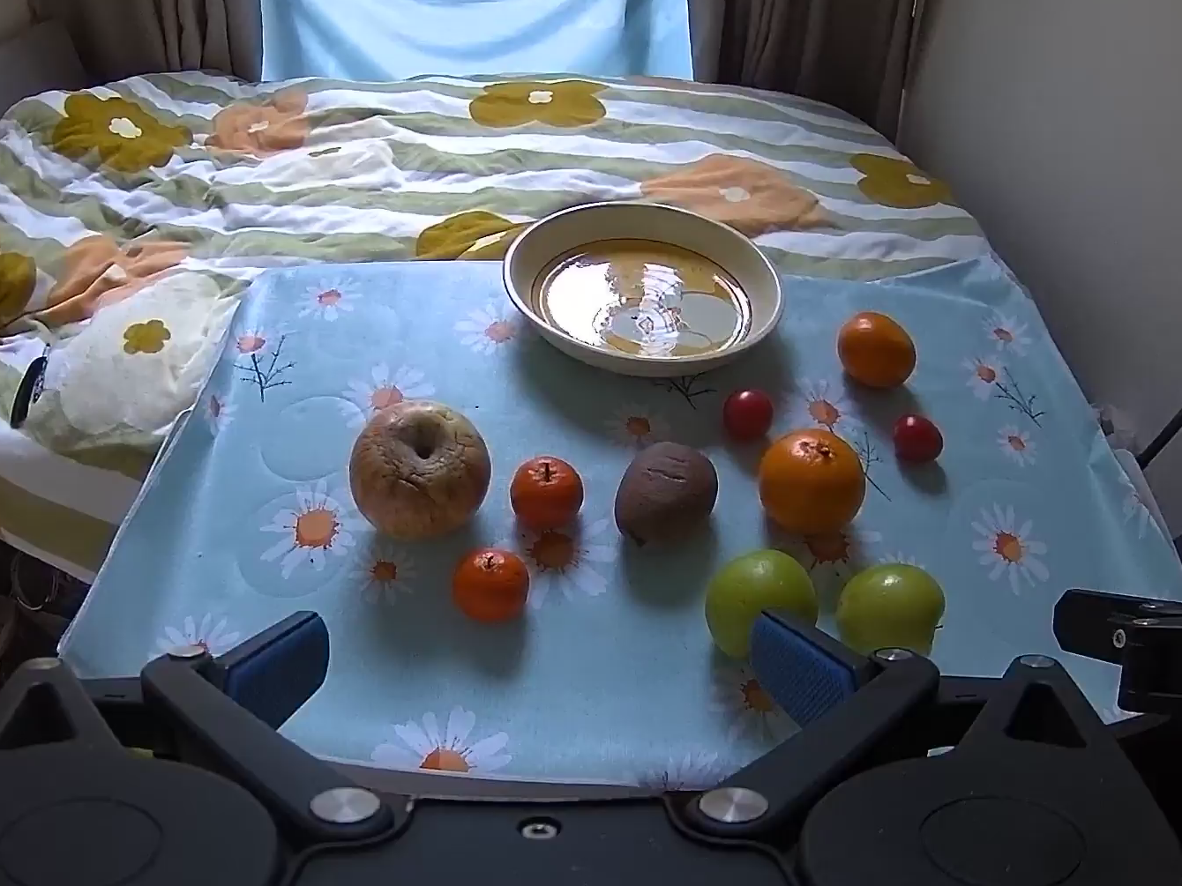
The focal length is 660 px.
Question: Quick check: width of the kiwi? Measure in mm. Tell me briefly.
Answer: Probably around 48 mm.

